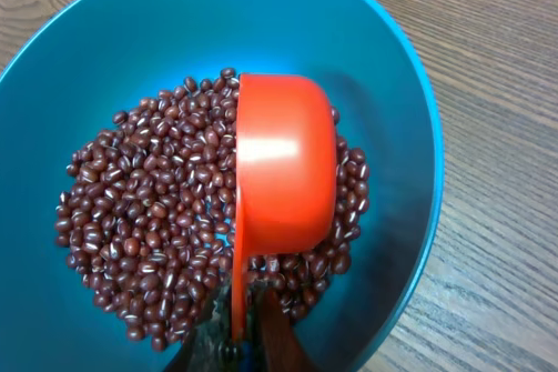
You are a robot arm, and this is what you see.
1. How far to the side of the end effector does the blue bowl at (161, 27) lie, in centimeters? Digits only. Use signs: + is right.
-4.2
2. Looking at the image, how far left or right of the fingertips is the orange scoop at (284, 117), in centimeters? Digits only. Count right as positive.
1.0
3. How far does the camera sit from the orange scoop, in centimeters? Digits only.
10.4
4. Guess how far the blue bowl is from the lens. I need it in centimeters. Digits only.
16.7
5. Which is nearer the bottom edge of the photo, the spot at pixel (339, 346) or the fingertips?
the spot at pixel (339, 346)
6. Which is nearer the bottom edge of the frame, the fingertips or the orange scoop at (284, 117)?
the fingertips
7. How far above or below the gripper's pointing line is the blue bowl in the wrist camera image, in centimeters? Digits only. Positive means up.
6.2
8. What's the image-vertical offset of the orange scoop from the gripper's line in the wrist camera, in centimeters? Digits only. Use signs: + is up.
4.2
